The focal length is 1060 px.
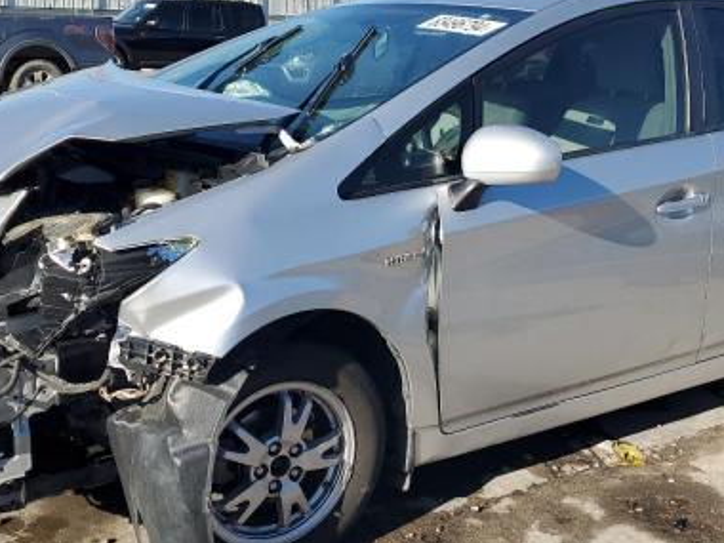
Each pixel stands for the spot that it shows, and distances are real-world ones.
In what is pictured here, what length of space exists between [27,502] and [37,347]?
692mm

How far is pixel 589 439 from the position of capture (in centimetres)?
445

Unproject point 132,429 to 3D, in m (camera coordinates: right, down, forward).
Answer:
(-0.64, 0.44, 2.97)

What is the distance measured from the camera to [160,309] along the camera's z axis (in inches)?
117

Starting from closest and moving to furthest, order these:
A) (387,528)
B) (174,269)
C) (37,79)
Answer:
(174,269), (387,528), (37,79)

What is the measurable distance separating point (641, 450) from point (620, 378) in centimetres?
55

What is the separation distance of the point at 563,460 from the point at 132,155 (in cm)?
206

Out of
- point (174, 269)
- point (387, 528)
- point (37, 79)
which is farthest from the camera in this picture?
point (37, 79)

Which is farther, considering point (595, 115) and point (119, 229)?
point (595, 115)

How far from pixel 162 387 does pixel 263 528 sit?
0.59 m

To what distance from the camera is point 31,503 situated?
3782 millimetres

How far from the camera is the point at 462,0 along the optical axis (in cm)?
409

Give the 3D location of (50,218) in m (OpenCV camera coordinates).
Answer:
(-1.02, -0.17, 3.48)

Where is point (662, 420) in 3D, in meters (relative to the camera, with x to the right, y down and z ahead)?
(1.34, 0.66, 4.67)

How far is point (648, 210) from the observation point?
3.79 meters

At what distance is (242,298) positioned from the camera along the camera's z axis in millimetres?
2941

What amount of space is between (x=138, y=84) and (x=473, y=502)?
79.5 inches

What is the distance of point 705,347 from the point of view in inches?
166

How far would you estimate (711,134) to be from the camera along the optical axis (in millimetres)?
4058

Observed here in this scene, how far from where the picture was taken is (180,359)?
9.63ft

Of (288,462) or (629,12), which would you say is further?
(629,12)

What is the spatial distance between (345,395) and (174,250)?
0.69 m

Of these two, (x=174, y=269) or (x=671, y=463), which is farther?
(x=671, y=463)
